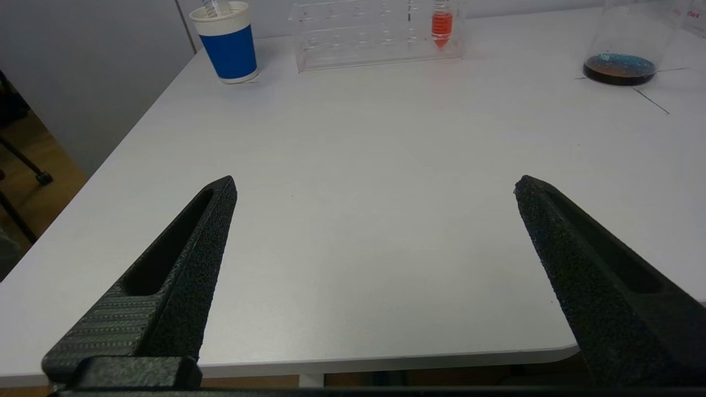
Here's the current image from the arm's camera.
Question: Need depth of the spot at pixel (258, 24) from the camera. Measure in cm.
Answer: 65.4cm

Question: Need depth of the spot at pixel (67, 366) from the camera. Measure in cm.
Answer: 6.1cm

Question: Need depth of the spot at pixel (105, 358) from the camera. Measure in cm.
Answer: 6.1cm

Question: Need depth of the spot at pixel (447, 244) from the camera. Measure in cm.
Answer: 26.3cm

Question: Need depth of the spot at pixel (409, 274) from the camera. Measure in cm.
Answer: 24.6cm

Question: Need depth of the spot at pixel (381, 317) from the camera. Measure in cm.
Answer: 22.4cm

